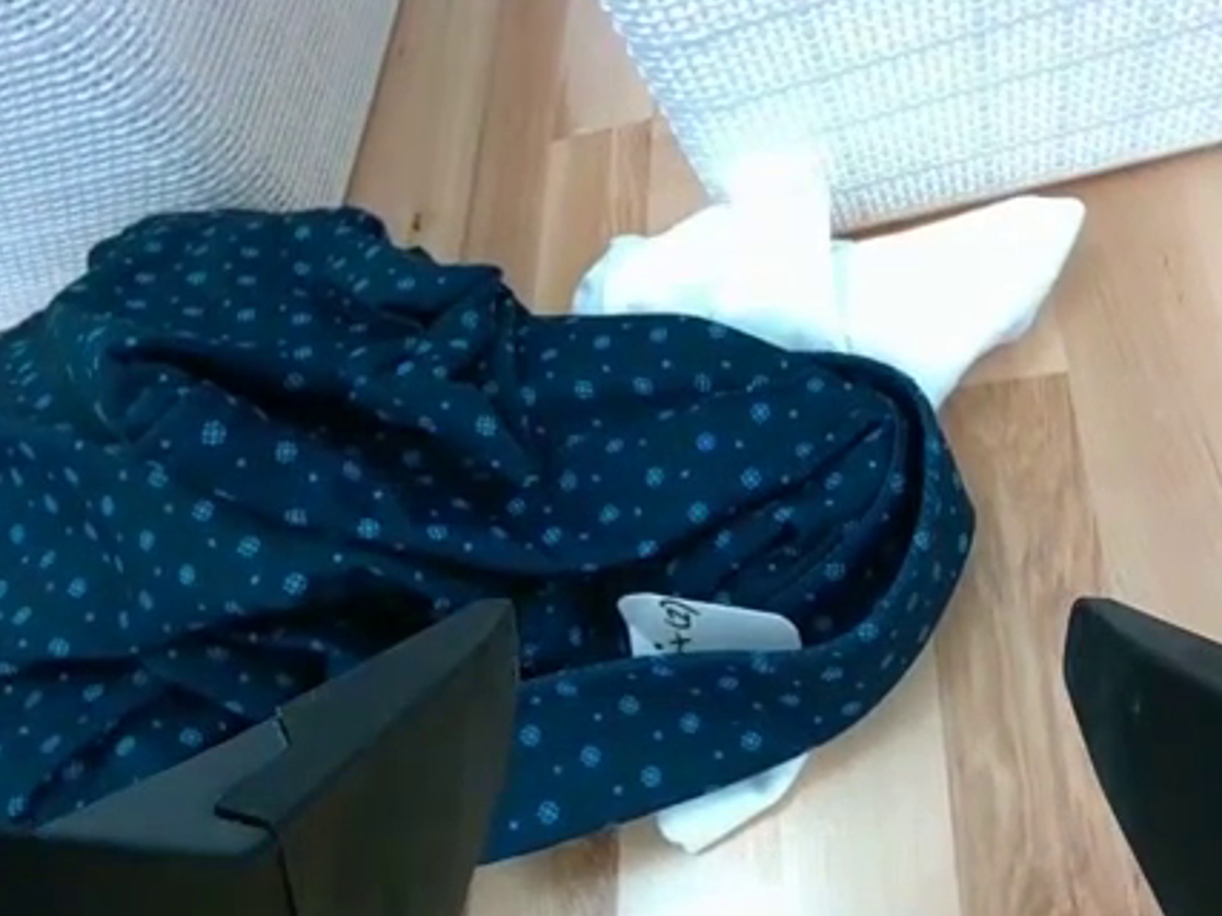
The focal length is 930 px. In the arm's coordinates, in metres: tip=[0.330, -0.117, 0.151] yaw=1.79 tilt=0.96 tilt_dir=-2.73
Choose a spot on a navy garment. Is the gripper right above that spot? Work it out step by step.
Navy garment: pixel (353, 539)
Spot straight below the gripper: (897, 877)
Offset right in the picture ≈ -0.105 m
Offset up in the picture ≈ 0.060 m
Picture right, in the arm's axes = (cos(yaw), sin(yaw)) = (cos(1.79), sin(1.79)) = (-0.217, 0.976)
Picture up, in the arm's axes = (-sin(yaw), cos(yaw)) = (-0.976, -0.217)
Move = offset right × picture right + offset up × picture up = -0.105 × (-0.217, 0.976) + 0.060 × (-0.976, -0.217) = (-0.036, -0.115) m
New position = tip + move = (0.330, -0.117) + (-0.036, -0.115) = (0.294, -0.232) m
Length of the move = √((-0.036)² + (-0.115)²) = 0.121 m
Lined up (within 0.02 m)? 0.121 ≥ 0.02, so no
